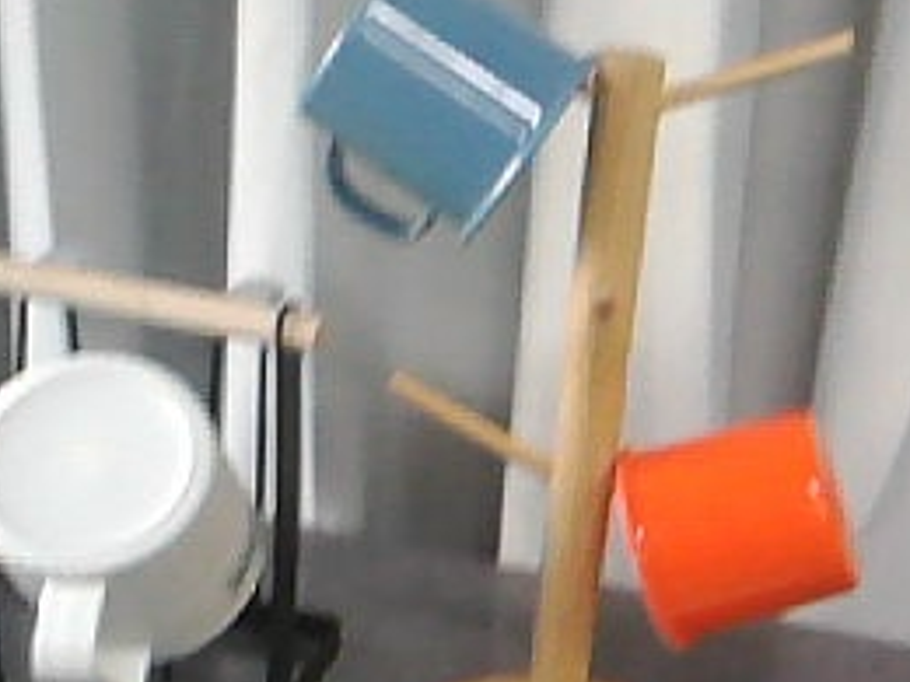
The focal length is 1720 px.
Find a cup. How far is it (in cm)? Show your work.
Location: (99, 491)
Edges: (44, 366), (171, 654)
Span in the image = √((171 − 44)² + (654 − 366)²) = 315 px
True span ≈ 10.6 cm
Depth = focal length × true span / span in the image = 1720 × 10.6 / 315 = 57.9 cm
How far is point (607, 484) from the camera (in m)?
0.59
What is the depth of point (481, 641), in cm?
74.3
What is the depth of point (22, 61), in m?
0.75
